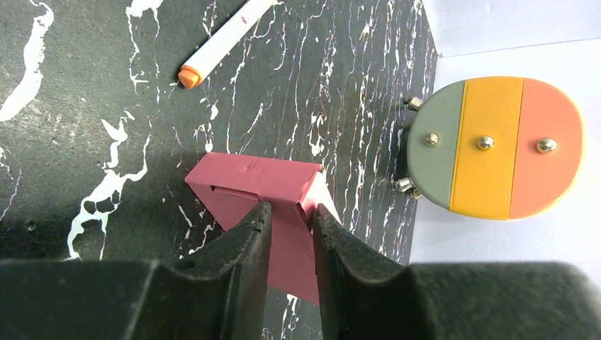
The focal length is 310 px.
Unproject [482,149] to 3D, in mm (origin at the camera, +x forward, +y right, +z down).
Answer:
(470, 290, -37)

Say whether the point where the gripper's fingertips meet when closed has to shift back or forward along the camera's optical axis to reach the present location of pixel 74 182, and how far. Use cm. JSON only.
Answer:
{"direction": "back", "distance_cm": 1.8}

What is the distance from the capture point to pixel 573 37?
65.7cm

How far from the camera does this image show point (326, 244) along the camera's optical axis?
0.094m

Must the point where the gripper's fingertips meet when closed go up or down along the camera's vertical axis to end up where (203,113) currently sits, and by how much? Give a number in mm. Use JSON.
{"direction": "up", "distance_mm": 53}

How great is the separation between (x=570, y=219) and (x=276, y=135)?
695 mm

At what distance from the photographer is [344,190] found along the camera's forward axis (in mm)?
371

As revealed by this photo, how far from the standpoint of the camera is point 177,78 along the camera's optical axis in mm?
168

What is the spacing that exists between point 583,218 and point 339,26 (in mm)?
650

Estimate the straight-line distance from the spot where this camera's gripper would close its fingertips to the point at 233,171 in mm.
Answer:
39

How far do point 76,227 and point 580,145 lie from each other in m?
0.567

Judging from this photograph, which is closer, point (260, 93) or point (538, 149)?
point (260, 93)

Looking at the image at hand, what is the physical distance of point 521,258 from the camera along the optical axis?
2.115 ft

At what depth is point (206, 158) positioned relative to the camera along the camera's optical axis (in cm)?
18.3

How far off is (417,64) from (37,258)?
0.658 m

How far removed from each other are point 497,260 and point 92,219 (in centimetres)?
77.1

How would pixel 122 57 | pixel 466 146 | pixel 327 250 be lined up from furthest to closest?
pixel 466 146, pixel 122 57, pixel 327 250

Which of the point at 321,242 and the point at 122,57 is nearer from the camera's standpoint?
the point at 321,242

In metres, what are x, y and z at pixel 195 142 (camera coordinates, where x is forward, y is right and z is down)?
(0.182, -0.059, -0.018)

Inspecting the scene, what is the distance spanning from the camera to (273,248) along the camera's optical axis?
0.586 ft

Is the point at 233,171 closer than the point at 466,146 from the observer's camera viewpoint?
Yes

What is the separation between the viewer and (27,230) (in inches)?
4.68

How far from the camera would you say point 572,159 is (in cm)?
41.7

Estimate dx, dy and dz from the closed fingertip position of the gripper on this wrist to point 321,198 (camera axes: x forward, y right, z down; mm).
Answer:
(2, 15, -5)

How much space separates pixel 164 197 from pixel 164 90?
58mm

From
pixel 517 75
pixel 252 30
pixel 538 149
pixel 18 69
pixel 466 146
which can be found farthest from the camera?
pixel 517 75

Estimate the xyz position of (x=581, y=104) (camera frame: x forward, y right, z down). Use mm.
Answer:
(642, 607, -145)
